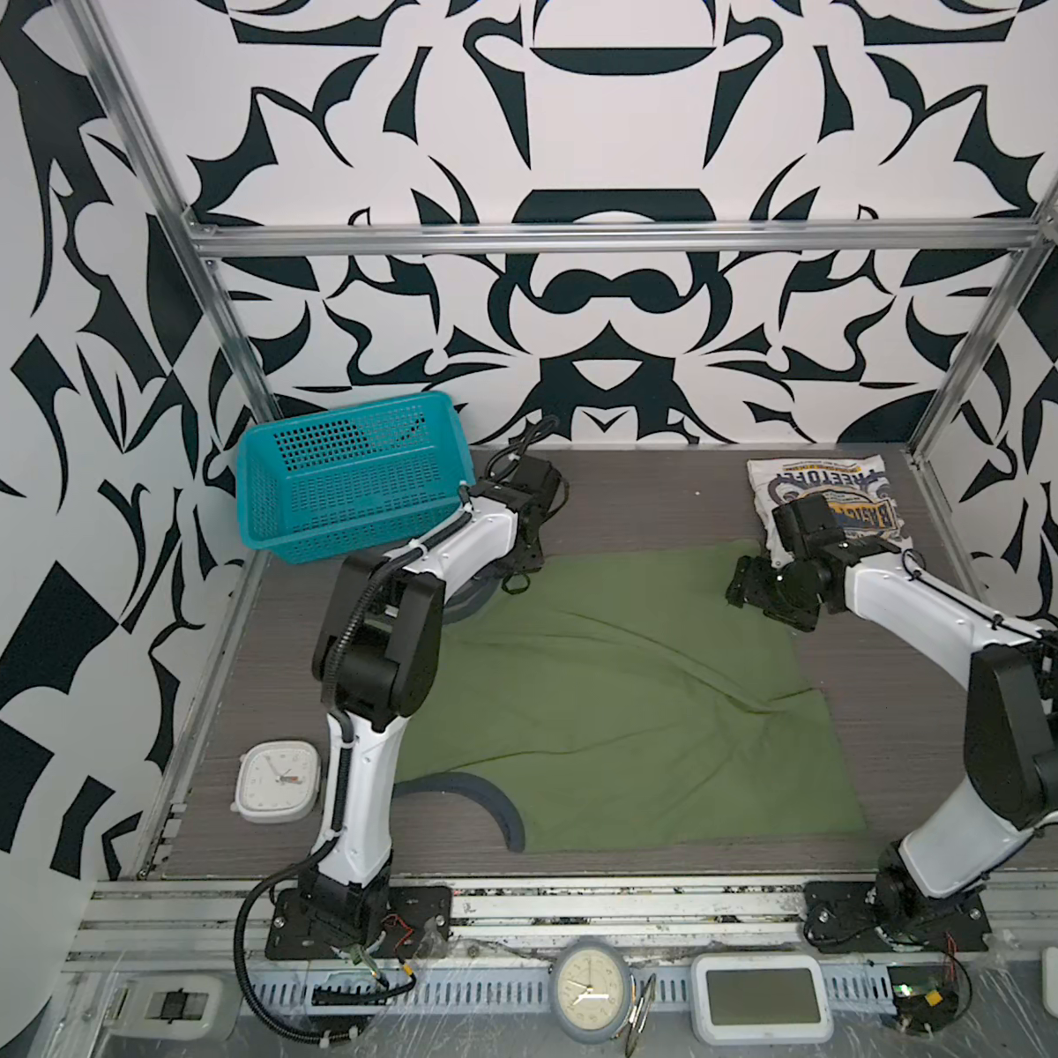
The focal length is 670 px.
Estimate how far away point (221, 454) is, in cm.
107.2
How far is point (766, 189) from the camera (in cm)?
92.2
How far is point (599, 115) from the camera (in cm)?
84.9
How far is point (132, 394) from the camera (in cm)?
87.1
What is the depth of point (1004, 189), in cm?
93.3
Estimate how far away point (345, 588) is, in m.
0.578
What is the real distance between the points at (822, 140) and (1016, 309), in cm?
42.3
